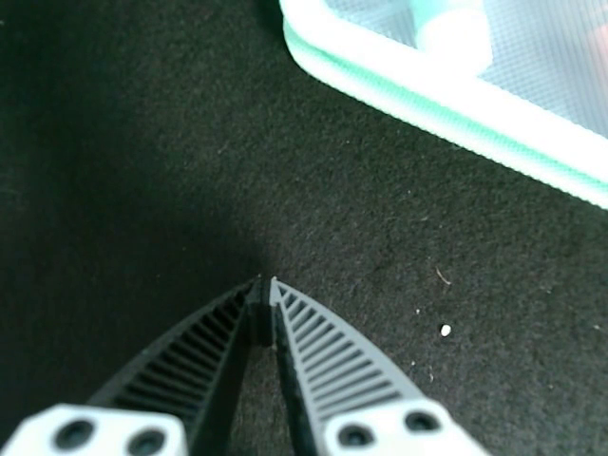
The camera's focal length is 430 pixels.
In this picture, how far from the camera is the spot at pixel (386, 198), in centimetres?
Its depth is about 16.7 centimetres.
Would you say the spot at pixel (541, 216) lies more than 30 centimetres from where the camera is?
No.
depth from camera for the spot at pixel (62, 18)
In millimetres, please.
The camera is 168 millimetres from the spot at pixel (62, 18).
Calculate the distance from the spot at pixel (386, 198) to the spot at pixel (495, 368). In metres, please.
0.077 metres
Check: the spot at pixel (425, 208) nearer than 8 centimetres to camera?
No.
